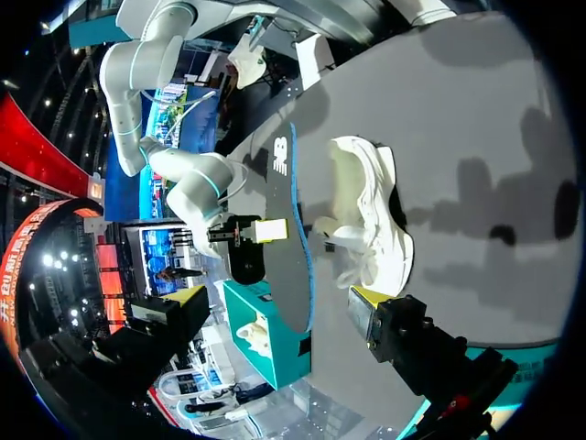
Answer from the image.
What's the z-distance of the spot at pixel column 287, row 385 from the camera? Report lengths in metres. Answer in a sentence.
Answer:
The spot at pixel column 287, row 385 sits 0.449 m from the camera.
How far does the spot at pixel column 135, row 135 lie from the point of view of this shot? Report lengths in metres. Answer in a sentence.
Answer:
From the lens, the spot at pixel column 135, row 135 is about 0.403 m away.
What distance separates the spot at pixel column 238, row 100 from the camera? Report lengths in metres. Answer in a sentence.
Answer:
The scene depth at the spot at pixel column 238, row 100 is 2.702 m.
Guess how far the spot at pixel column 385, row 108 is from the lens. Report lengths in metres. Answer in a sentence.
Answer:
The depth of the spot at pixel column 385, row 108 is 0.298 m.
Tell me by how much the spot at pixel column 330, row 192 is farther from the camera than the spot at pixel column 390, row 248. Report lengths in metres. Answer in a sentence.
Answer:
Subtracting the depth of the spot at pixel column 390, row 248 from that of the spot at pixel column 330, row 192 gives 0.179 m.
Estimate the camera's range to the spot at pixel column 408, row 131. Report lengths in metres. Answer in a sentence.
Answer:
In camera coordinates, the spot at pixel column 408, row 131 has a depth of 0.270 m.
How far are the spot at pixel column 238, row 100 and the spot at pixel column 385, row 108 from each other? Report lengths in metres. Answer in a sentence.
Answer:
Measured point to point, the spot at pixel column 238, row 100 and the spot at pixel column 385, row 108 are 3.131 m apart.
How far is the spot at pixel column 330, row 192 to the spot at pixel column 287, row 385? Report lengths in metres. Answer in a sentence.
Answer:
The spot at pixel column 330, row 192 and the spot at pixel column 287, row 385 sit about 0.597 m from each other.
